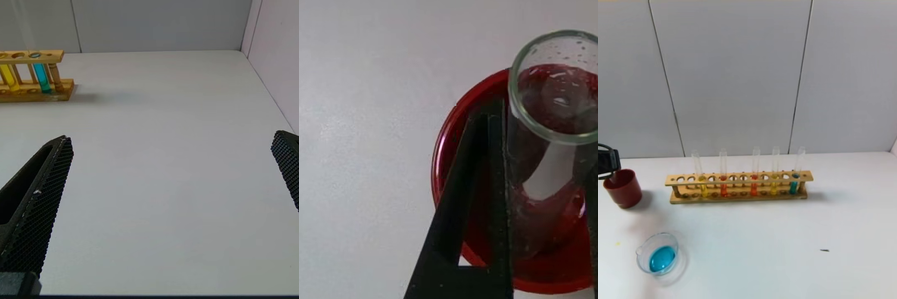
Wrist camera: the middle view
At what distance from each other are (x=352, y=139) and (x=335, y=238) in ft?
0.175

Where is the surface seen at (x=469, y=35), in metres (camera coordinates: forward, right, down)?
(0.277, 0.013, -0.065)

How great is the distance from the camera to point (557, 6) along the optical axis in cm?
27.6

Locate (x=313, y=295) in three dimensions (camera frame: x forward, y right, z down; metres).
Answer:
(0.261, -0.068, 0.075)

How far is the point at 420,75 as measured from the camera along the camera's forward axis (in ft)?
0.904

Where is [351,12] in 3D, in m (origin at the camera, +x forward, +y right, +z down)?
(0.284, -0.055, -0.079)

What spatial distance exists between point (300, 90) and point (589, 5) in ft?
0.562

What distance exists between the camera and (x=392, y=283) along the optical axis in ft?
0.849

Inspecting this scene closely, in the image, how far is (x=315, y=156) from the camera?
0.893ft

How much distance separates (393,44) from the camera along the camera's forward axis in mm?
279

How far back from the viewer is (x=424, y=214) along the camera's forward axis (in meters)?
0.263

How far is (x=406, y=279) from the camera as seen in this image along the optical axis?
25.9 cm

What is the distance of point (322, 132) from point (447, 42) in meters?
0.085

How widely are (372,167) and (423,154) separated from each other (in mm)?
28

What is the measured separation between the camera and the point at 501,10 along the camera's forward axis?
27.8cm

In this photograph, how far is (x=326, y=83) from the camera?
0.278 metres
